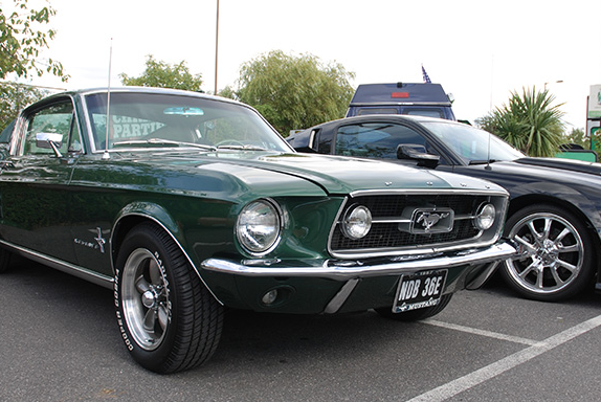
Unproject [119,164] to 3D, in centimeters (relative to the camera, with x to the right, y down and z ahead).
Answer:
(-99, -20, 349)

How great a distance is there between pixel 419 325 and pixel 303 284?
165cm

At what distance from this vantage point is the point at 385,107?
984 cm

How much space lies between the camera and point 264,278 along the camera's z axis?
265 centimetres

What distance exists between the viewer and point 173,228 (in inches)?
115

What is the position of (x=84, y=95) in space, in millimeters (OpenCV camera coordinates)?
(-1415, -689, 4198)

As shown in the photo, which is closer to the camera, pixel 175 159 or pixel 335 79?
pixel 175 159

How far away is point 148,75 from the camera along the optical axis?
3022 centimetres

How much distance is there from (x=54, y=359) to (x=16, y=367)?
19cm

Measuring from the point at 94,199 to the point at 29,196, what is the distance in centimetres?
112

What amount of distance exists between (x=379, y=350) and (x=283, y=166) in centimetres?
120

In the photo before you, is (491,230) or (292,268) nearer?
(292,268)

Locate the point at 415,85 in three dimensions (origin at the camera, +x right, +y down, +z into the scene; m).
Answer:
(1.86, -1.87, 10.09)

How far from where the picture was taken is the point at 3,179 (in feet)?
16.0

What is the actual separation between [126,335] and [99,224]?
65 centimetres

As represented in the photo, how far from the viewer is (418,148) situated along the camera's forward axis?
535cm

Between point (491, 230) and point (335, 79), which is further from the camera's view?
point (335, 79)

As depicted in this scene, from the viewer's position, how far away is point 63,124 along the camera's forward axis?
4.39m

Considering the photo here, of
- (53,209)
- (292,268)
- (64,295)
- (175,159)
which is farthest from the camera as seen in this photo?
(64,295)

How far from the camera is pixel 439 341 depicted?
371 centimetres

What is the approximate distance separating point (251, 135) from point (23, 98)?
2598 cm

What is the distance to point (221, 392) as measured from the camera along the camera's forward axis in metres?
2.88

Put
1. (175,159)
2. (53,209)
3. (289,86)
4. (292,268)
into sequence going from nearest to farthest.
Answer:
1. (292,268)
2. (175,159)
3. (53,209)
4. (289,86)
